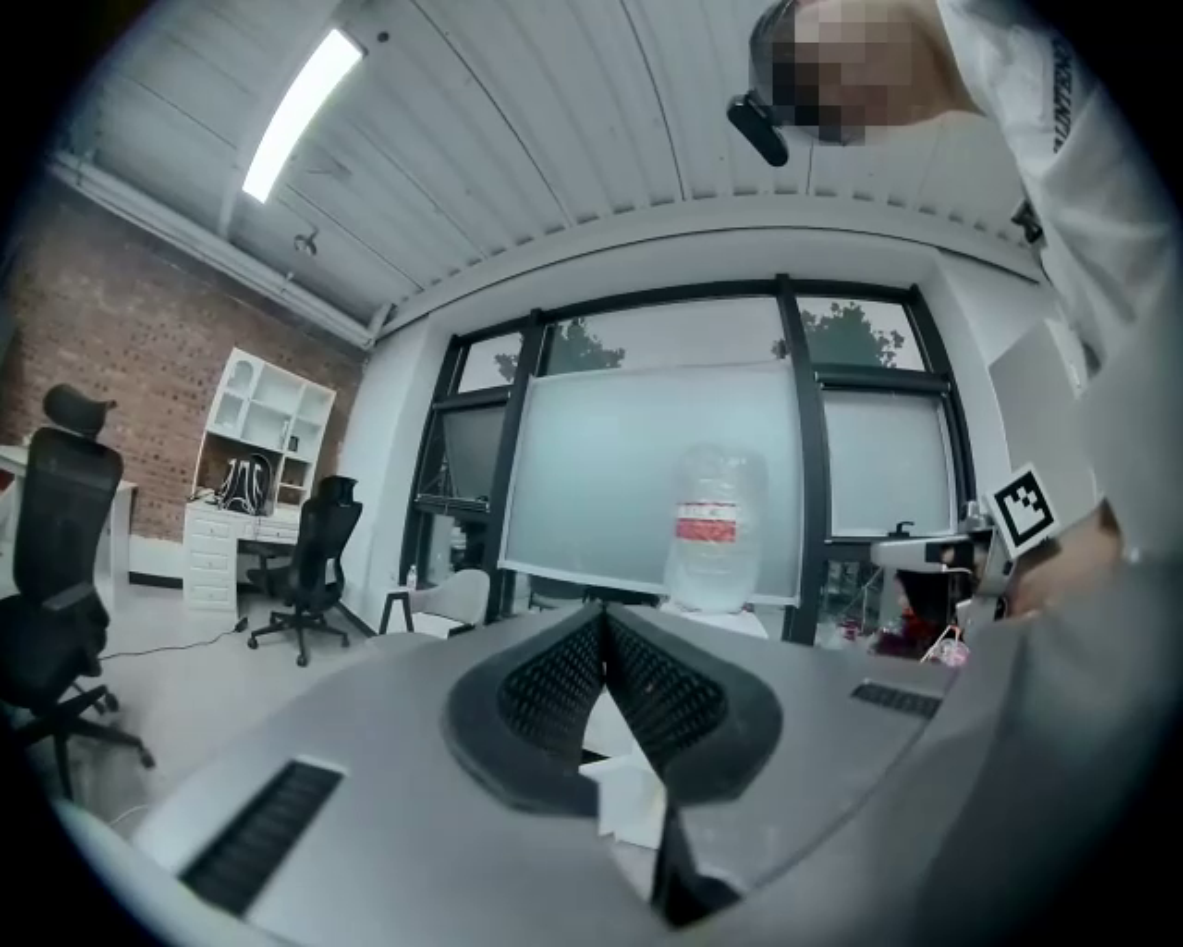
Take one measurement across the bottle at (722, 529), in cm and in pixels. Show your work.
Actual size: about 22.2 cm
Opposite edges: (676, 524), (759, 534)
Apparent size = sqrt((759 - 676)^2 + (534 - 524)^2) = 84 px
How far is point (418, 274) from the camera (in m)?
1.805
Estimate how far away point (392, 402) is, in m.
1.914
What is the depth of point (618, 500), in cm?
144.4
